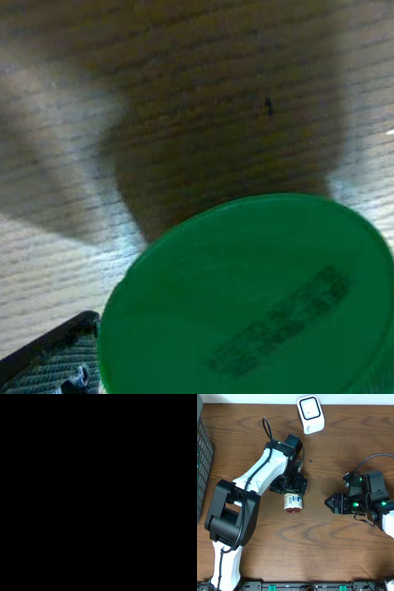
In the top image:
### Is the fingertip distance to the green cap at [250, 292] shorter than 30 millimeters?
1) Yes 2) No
1

